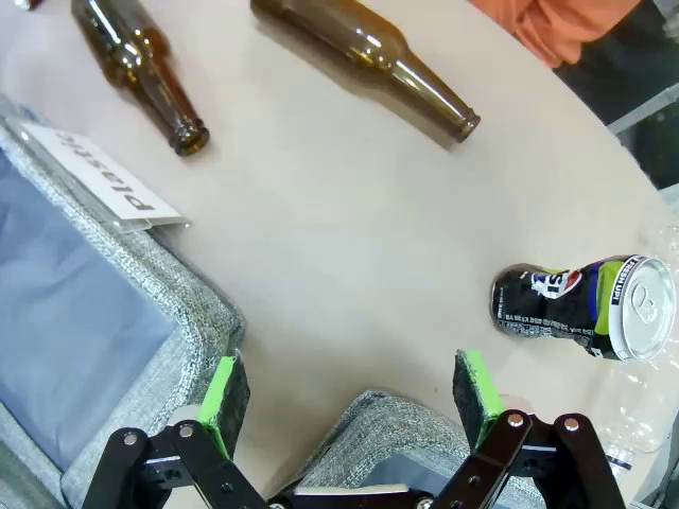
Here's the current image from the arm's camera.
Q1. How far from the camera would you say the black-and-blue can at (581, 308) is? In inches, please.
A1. 7.2 in, roughly.

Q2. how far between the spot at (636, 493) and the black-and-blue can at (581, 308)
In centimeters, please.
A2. Around 31.9 cm.

